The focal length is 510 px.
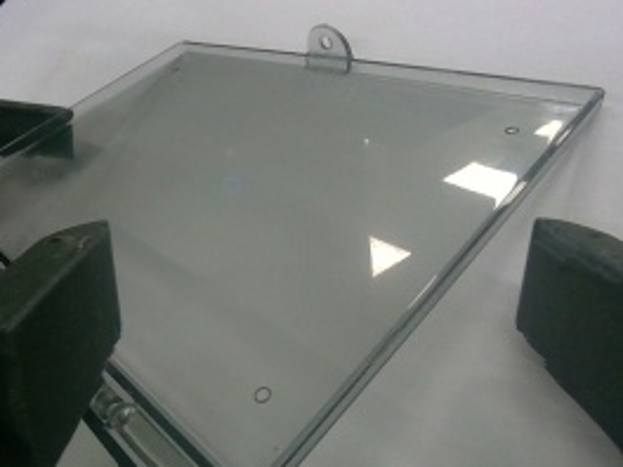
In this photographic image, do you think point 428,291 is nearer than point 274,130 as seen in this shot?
Yes

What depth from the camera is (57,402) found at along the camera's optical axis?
67mm

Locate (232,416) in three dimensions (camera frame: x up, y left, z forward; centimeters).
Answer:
(-4.1, 1.8, 11.2)

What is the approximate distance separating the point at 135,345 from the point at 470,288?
0.089 meters

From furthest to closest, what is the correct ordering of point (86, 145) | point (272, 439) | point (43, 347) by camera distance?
point (86, 145) → point (272, 439) → point (43, 347)

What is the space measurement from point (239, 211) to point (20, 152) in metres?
0.116

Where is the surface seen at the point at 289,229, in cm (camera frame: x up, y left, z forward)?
(0.1, 0.7, 14.8)

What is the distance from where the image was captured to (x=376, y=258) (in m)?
0.129

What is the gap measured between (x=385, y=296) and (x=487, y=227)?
0.030 meters

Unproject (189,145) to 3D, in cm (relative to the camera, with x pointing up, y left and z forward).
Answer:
(3.4, 4.7, 19.5)

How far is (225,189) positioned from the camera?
0.562 feet

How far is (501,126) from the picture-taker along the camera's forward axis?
142mm

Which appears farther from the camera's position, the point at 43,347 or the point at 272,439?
the point at 272,439

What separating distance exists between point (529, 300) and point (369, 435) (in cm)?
4.5

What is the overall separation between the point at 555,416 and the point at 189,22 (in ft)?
0.791

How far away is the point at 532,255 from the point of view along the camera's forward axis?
0.093 m

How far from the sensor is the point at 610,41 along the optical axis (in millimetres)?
142

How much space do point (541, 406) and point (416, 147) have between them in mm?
77

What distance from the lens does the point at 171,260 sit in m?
0.159

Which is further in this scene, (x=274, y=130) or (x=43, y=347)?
(x=274, y=130)

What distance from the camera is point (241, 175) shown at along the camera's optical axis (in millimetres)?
173

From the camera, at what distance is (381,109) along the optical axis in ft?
0.543

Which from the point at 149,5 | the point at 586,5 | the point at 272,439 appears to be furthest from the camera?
the point at 149,5
